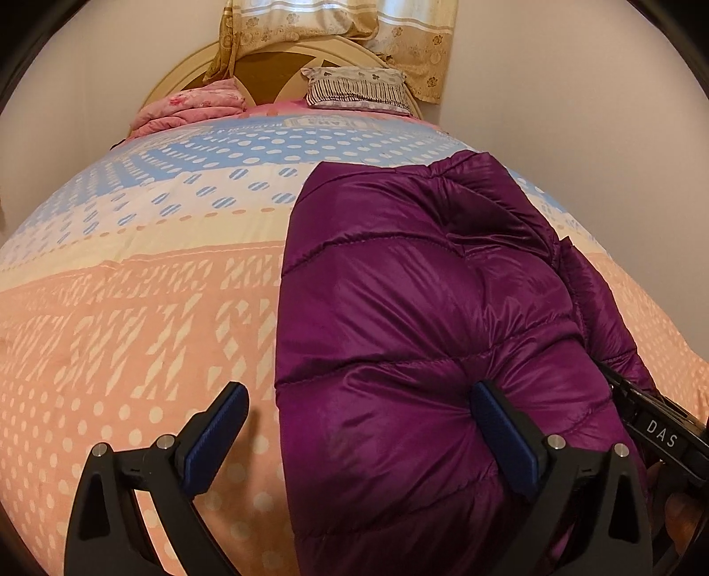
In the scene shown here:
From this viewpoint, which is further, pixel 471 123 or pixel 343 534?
pixel 471 123

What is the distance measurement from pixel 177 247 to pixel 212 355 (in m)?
0.136

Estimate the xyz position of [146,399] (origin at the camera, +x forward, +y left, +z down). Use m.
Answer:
(0.116, 0.119, 0.054)

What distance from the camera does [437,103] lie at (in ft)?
4.376

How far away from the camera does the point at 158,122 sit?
0.768 m

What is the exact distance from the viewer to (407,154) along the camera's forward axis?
0.497 metres

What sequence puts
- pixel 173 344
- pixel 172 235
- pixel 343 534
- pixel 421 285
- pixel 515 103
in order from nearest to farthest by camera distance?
1. pixel 343 534
2. pixel 421 285
3. pixel 173 344
4. pixel 172 235
5. pixel 515 103

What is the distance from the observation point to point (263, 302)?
0.585 ft

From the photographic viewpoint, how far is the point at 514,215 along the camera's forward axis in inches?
4.93

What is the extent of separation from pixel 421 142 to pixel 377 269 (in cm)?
69.7

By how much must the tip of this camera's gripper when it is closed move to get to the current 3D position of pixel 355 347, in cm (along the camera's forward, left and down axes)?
(-4.3, 0.0, -2.1)

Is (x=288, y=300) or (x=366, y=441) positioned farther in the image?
(x=288, y=300)

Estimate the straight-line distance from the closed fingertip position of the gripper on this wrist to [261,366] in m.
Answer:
0.053

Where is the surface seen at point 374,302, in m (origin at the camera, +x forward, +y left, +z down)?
(0.092, -0.007, -0.001)

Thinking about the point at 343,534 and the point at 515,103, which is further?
the point at 515,103

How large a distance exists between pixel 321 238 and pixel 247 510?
4.93 inches

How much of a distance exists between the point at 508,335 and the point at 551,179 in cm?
163.8

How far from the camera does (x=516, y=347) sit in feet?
0.310

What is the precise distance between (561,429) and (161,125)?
1.431m

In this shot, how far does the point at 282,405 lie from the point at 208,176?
386 millimetres

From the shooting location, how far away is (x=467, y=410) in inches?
3.52

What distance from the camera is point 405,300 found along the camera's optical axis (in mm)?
92

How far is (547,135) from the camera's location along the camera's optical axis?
1.036 meters

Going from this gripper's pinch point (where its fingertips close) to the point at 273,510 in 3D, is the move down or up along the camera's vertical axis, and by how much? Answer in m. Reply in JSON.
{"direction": "down", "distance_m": 0.055}

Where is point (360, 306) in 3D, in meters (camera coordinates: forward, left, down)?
(0.092, -0.002, 0.001)

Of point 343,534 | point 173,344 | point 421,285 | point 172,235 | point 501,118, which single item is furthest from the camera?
point 501,118

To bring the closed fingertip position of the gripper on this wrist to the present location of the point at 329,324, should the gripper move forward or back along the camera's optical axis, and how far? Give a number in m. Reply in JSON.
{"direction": "back", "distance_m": 0.037}
